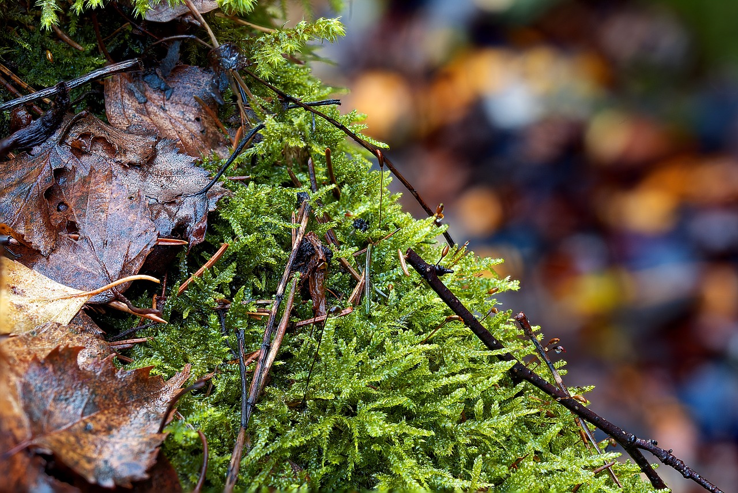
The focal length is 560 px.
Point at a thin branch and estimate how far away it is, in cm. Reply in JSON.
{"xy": [356, 139], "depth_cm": 16.8}
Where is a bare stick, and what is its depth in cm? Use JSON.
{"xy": [274, 311], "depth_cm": 14.2}
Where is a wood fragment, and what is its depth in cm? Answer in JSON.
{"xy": [203, 268], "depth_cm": 15.0}
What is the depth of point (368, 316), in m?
0.150
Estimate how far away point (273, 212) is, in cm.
16.1
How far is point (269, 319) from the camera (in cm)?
14.1
